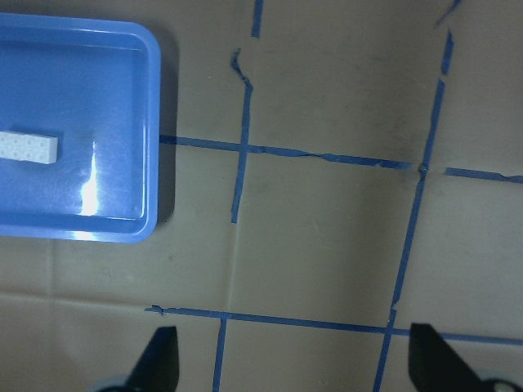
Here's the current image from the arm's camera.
[request] Calculate the gripper-frame translation, excluding approach, that aligns the gripper with the blue tray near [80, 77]. Measure in mm.
[reply] Left: 240 millimetres / up: 169 millimetres.
[request] Question for the scene: gripper goes 810 millimetres ahead in its facing direction — is the blue tray still beyond it?
[reply] No.
